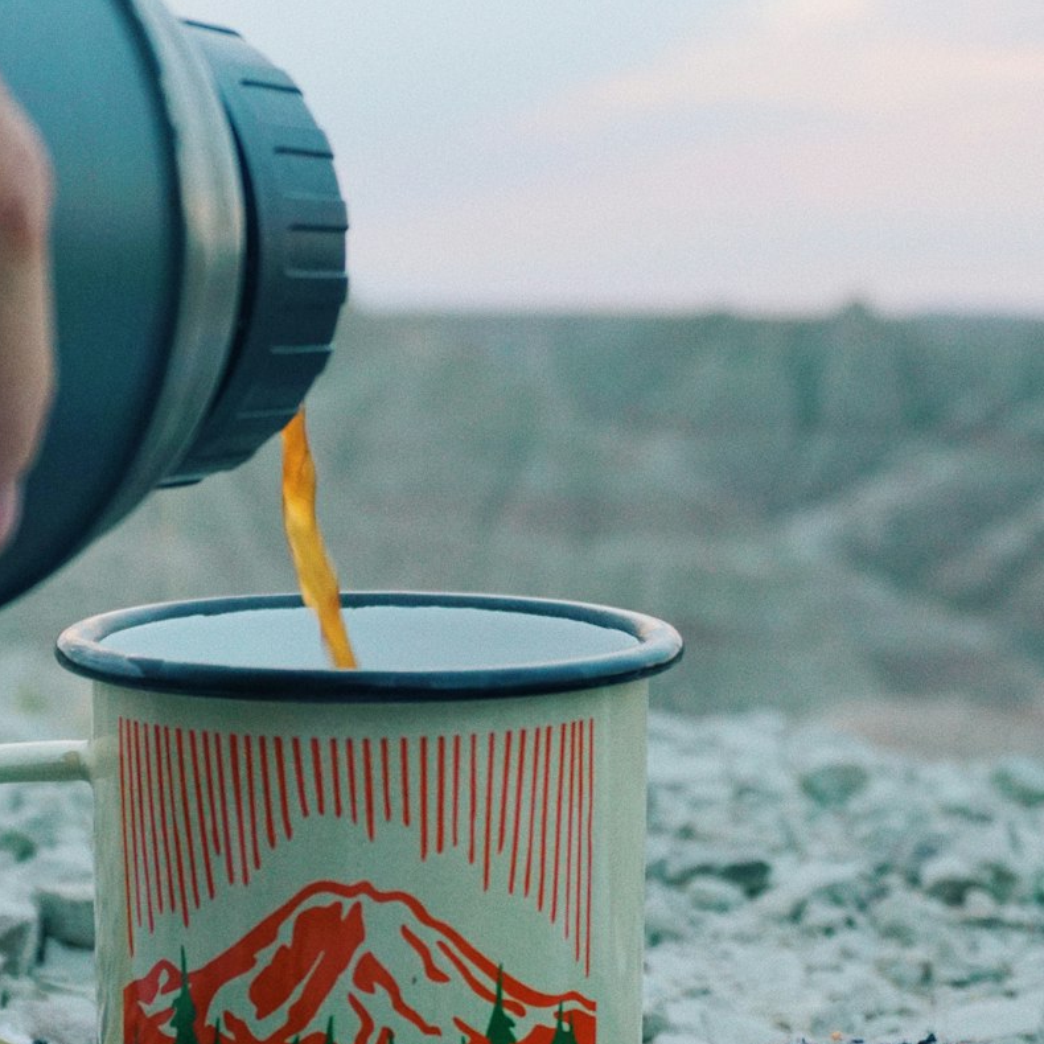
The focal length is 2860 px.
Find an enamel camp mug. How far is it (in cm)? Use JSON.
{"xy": [344, 908], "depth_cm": 43.6}
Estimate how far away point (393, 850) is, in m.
0.436
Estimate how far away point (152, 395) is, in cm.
37.1
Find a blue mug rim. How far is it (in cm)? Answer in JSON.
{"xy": [366, 686], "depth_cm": 42.8}
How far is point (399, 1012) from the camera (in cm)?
43.8
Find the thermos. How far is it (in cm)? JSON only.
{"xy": [124, 231], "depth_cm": 36.2}
